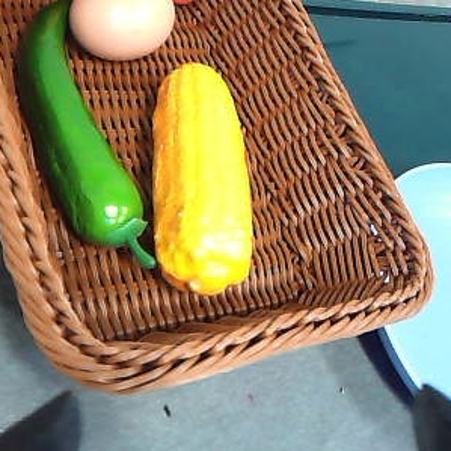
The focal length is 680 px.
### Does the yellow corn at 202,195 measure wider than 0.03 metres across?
Yes

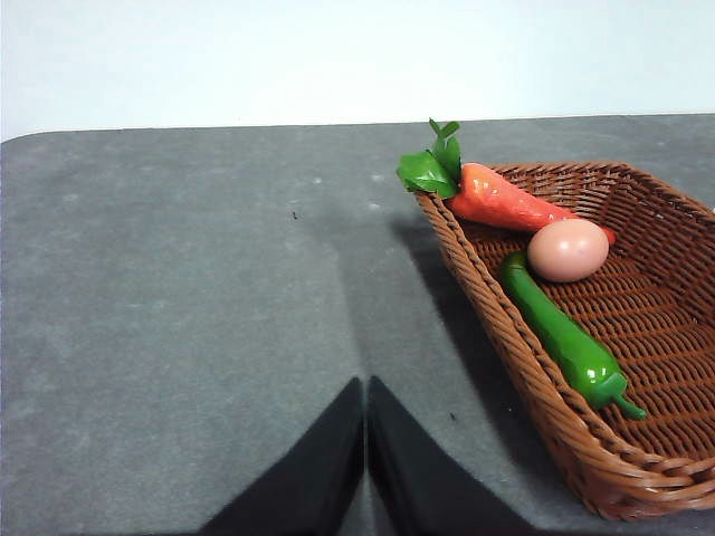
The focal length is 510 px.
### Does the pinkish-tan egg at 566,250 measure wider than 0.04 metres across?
Yes

